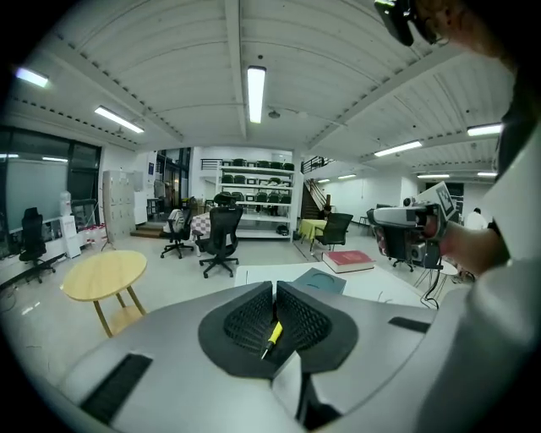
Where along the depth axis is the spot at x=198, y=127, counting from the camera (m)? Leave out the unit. 2.577
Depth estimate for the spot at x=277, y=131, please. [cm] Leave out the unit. 295.4
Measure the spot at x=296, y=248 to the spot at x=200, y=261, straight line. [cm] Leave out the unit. 216.9
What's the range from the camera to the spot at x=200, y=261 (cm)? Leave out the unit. 191.3
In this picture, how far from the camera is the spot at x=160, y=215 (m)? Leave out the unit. 4.326
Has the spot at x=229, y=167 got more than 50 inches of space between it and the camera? Yes.
